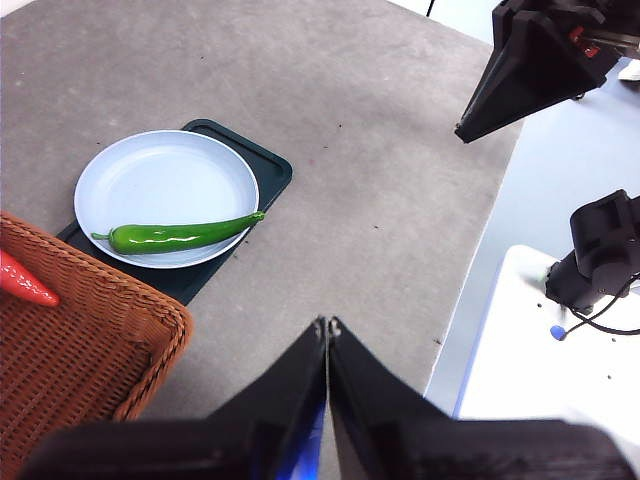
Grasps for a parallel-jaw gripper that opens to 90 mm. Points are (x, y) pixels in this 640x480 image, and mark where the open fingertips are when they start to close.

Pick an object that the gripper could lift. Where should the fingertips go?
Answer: [[169, 286], [174, 223]]

